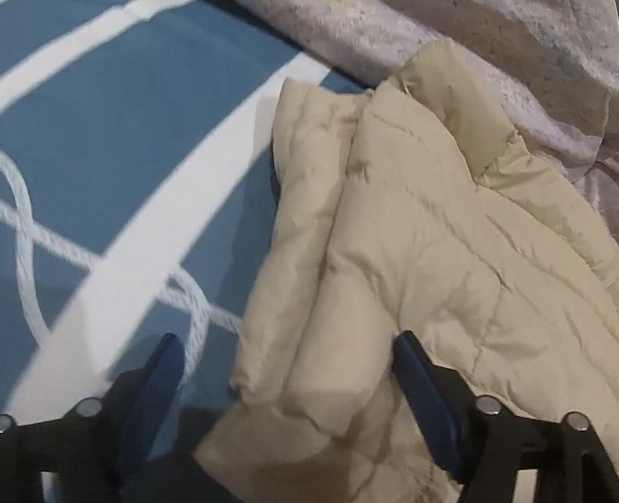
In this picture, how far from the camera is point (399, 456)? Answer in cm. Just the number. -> 11
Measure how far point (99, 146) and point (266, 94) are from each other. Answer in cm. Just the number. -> 11
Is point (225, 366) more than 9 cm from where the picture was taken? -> Yes.
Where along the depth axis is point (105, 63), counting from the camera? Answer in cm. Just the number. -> 15
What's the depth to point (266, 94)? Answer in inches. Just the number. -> 8
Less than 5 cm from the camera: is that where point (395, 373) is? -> No.
